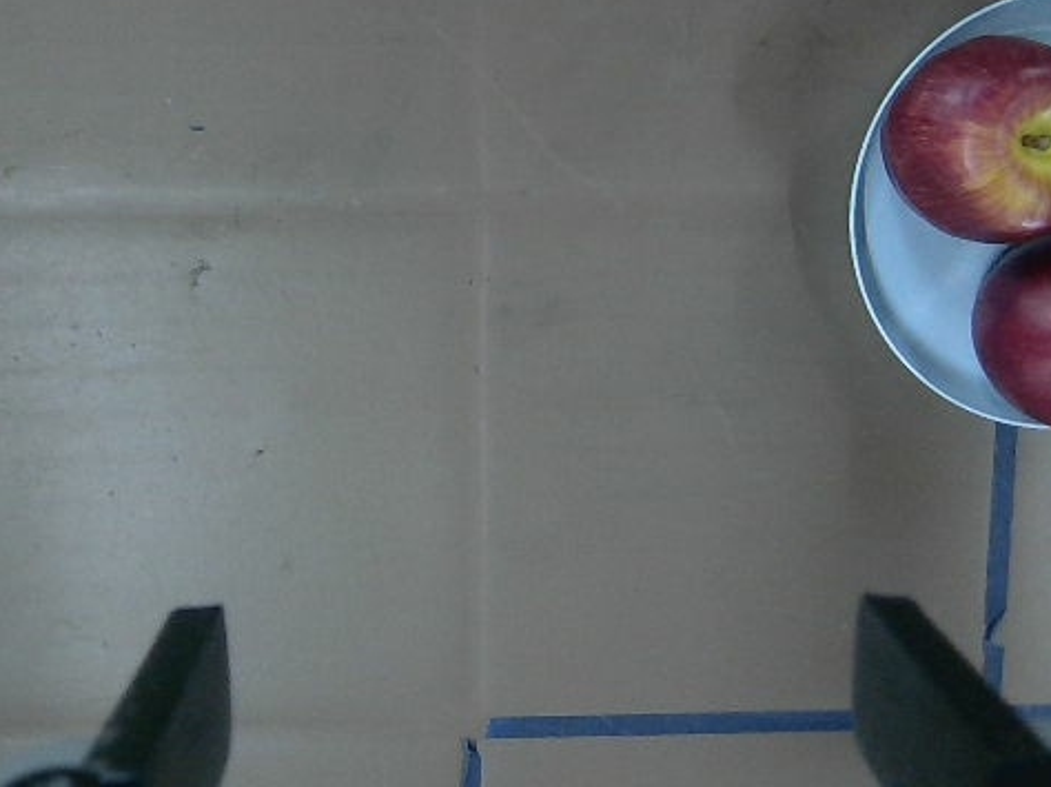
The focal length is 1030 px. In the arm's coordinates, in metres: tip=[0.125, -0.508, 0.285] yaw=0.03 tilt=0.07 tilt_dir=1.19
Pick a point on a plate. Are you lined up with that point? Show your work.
Plate: at (921, 276)
Where the gripper would land: (474, 369)
Gap right in the image ≈ 0.190 m
Gap up in the image ≈ 0.036 m
Image right, in the arm's axes = (cos(yaw), sin(yaw)) = (cos(0.03), sin(0.03)) = (1.000, 0.030)
Image up, in the arm's axes = (-sin(yaw), cos(yaw)) = (-0.030, 1.000)
Move = gap right * image right + gap up * image up = 0.190 * (1.000, 0.030) + 0.036 * (-0.030, 1.000) = (0.189, 0.042) m
Goal = tip + move = (0.125, -0.508) + (0.189, 0.042) = (0.314, -0.466) m
Length of the move = sqrt(0.189^2 + 0.042^2) = 0.194 m
Lined up (within 0.02 m)? 0.194 >= 0.02, so no
